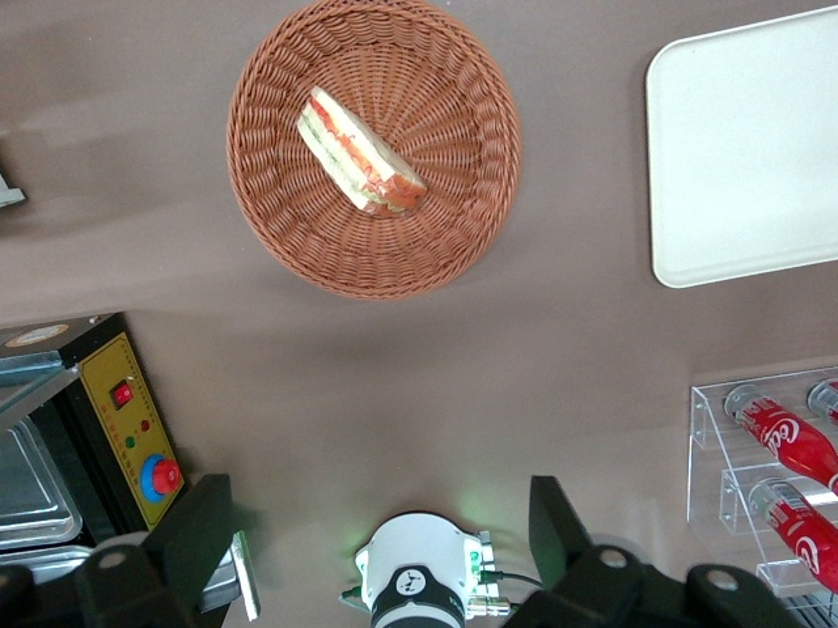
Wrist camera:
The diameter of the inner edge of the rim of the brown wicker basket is 27.3 centimeters.
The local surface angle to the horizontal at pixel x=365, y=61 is 3 degrees.
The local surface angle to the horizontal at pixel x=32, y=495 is 5 degrees.
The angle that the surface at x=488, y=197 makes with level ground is 59 degrees.
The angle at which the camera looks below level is 69 degrees.
